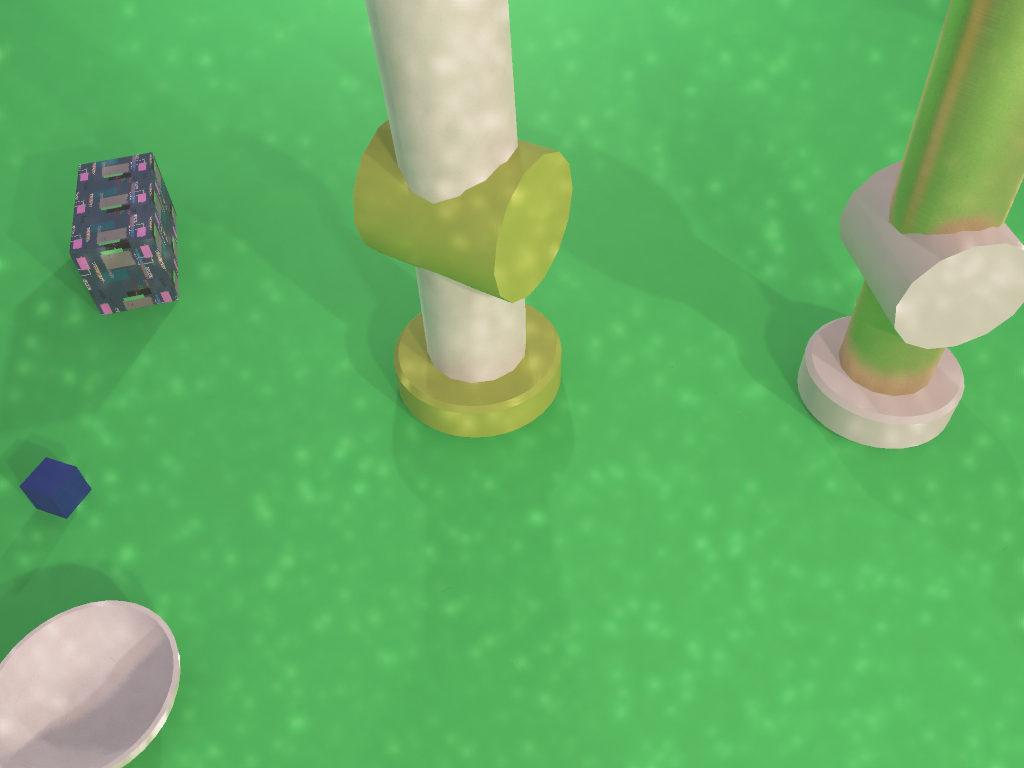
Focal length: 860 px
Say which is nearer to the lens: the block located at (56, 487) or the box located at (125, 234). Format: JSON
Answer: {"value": "block"}
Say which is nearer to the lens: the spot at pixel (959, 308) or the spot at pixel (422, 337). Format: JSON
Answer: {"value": "spot at pixel (959, 308)"}
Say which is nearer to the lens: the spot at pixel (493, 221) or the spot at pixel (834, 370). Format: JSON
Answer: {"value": "spot at pixel (493, 221)"}
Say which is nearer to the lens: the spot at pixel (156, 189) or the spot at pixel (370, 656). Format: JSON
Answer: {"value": "spot at pixel (370, 656)"}
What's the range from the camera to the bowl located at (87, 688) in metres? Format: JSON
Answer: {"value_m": 0.515}
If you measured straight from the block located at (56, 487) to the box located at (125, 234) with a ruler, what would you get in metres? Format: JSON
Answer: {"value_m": 0.230}
